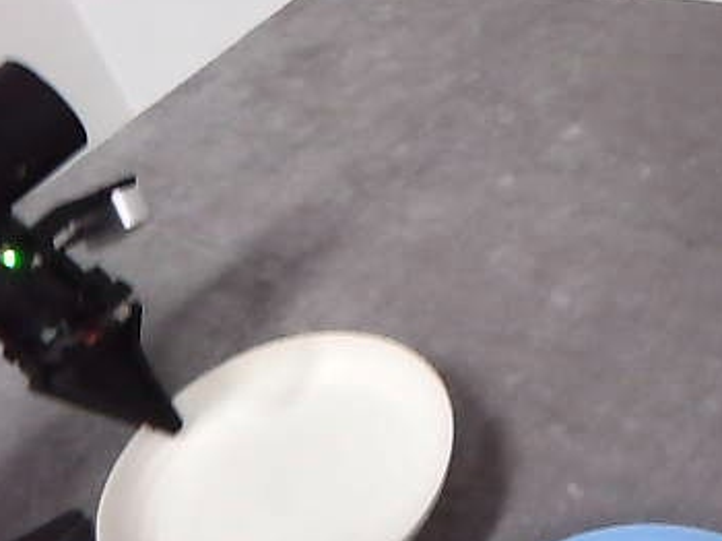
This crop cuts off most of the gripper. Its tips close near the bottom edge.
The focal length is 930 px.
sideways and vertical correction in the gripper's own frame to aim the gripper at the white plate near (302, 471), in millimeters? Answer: Left by 75 millimeters / down by 200 millimeters
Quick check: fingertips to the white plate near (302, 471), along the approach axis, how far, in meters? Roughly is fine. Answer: 0.35 meters
